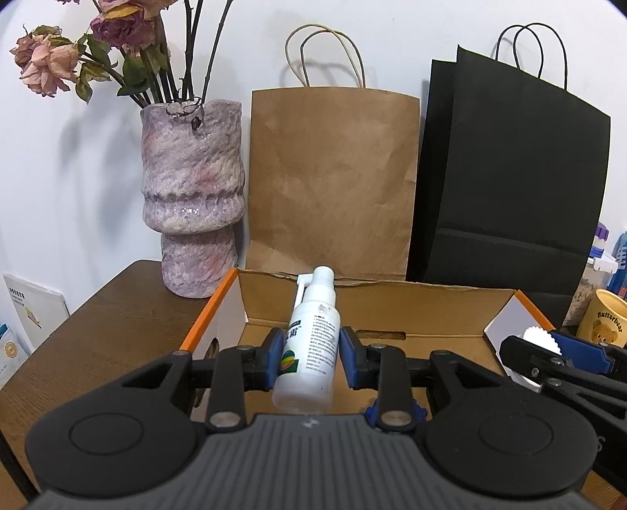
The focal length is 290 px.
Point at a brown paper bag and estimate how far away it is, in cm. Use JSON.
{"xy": [334, 154], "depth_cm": 31.7}
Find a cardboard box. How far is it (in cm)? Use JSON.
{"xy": [421, 319], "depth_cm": 31.0}
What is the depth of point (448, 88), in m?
0.246
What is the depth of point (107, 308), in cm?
31.4
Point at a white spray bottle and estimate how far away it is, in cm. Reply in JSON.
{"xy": [303, 387], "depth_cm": 11.7}
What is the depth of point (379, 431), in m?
0.056
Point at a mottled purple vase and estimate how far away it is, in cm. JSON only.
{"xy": [192, 186], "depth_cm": 28.5}
